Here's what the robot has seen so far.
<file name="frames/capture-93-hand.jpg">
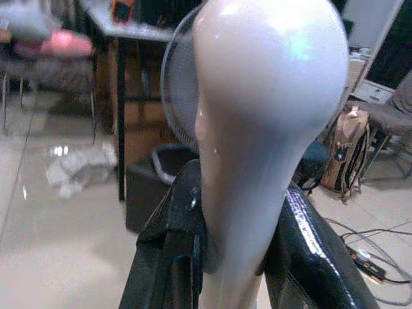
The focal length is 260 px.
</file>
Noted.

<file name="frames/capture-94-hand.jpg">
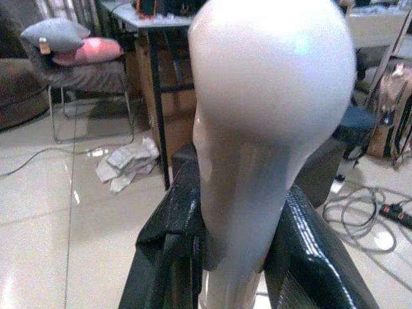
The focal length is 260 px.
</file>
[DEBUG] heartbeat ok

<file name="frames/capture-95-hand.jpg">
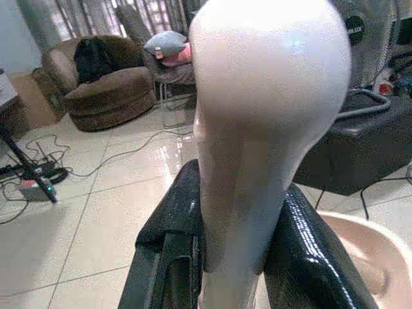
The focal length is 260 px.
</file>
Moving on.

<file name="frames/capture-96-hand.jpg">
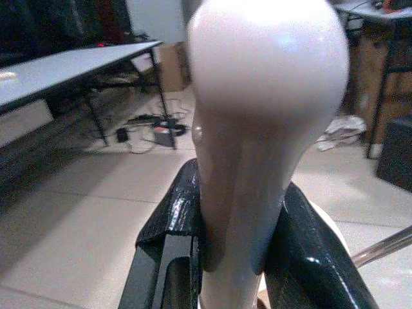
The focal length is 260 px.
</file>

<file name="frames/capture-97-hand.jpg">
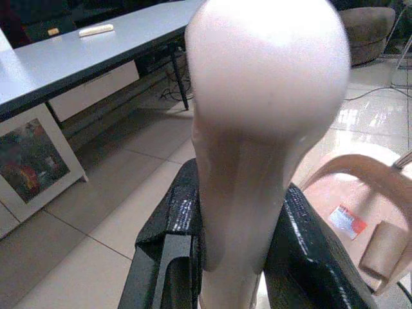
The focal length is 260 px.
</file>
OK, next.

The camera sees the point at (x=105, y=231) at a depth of 101.6 centimeters.
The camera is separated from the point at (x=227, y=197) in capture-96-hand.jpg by 5.7 centimeters.
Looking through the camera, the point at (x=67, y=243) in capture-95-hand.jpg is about 108.1 centimeters away.
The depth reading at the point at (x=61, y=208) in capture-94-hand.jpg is 105.5 centimeters.
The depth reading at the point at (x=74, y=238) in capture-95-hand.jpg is 109.9 centimeters.
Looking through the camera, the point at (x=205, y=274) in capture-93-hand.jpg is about 7.4 centimeters away.
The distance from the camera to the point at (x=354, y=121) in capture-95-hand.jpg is 95.3 centimeters.
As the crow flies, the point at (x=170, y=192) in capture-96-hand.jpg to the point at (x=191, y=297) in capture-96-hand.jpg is 2.6 centimeters.
